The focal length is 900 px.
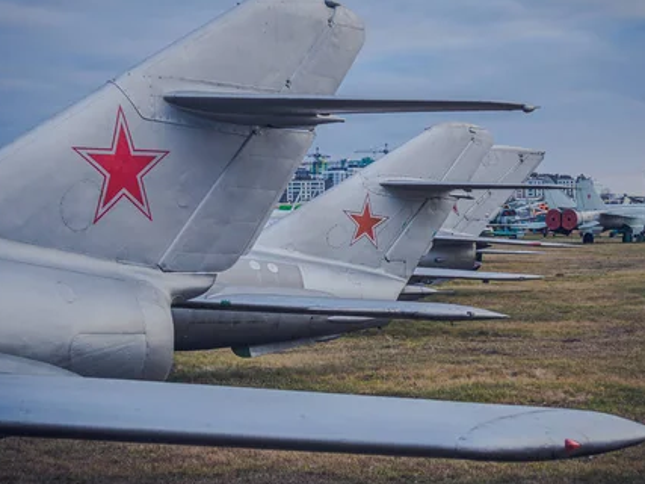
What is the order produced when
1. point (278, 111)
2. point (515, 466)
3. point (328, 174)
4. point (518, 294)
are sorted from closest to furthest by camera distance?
point (278, 111) → point (515, 466) → point (518, 294) → point (328, 174)

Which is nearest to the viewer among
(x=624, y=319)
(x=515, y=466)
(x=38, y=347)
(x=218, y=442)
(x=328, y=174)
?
(x=218, y=442)

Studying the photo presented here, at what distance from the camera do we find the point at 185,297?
6.22 m

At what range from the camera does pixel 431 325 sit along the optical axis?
16.7 meters

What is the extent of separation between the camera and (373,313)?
8023mm

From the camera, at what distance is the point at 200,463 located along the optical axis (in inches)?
291

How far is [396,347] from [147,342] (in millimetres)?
8725

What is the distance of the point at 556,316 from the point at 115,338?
13.7 m

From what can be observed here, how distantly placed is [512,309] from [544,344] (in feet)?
18.1

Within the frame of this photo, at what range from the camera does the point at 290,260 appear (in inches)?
440

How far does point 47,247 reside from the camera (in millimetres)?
5493

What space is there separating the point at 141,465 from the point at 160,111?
306 cm

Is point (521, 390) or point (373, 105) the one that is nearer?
point (373, 105)

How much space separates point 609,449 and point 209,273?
3.65 m

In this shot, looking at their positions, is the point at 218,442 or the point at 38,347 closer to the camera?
the point at 218,442

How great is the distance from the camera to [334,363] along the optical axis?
12.3 m

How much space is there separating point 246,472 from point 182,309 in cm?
281

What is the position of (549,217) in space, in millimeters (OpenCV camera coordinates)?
(13057, -1435, 51319)

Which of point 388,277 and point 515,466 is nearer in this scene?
point 515,466

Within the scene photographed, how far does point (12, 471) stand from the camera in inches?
287

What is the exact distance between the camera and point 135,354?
539 cm

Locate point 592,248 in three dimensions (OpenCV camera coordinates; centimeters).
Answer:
(1349, 34, 4436)

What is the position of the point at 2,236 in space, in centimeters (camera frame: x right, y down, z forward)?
(-187, -3, 533)
